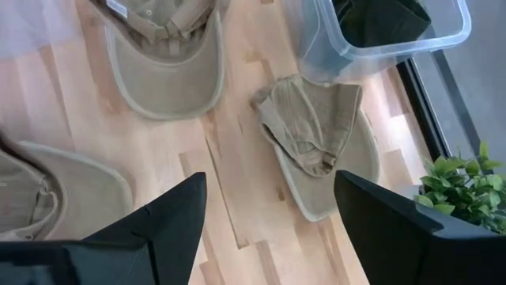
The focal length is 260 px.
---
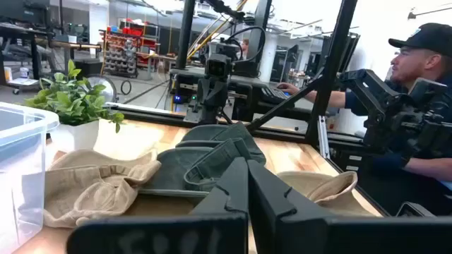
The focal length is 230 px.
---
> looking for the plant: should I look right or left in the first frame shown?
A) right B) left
A
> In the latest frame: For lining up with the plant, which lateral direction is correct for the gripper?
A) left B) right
A
